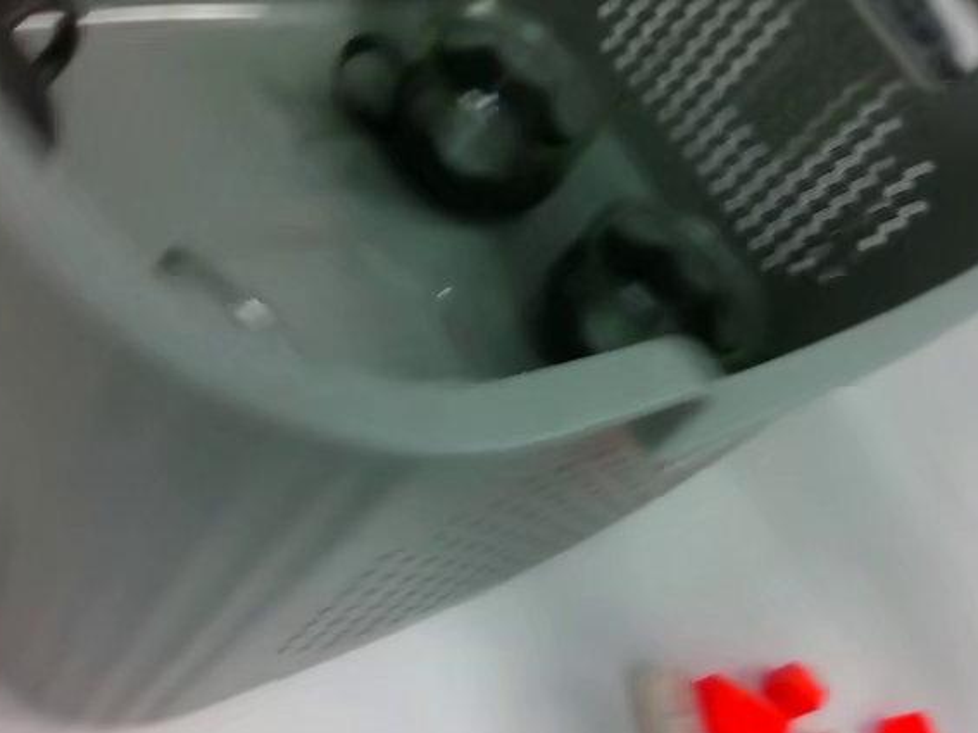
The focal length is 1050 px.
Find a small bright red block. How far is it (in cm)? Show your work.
Position in the image: (792, 689)
Opposite edges: (778, 706), (811, 673)
Apparent size = sqrt((811 - 778)^2 + (706 - 673)^2) = 47 px
Real size ≈ 1.6 cm
Distance = focal length * real size / apparent size = 1050 * 1.6 / 47 = 35.7 cm
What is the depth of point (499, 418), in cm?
11.9
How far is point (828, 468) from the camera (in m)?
0.457
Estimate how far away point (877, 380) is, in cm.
50.8
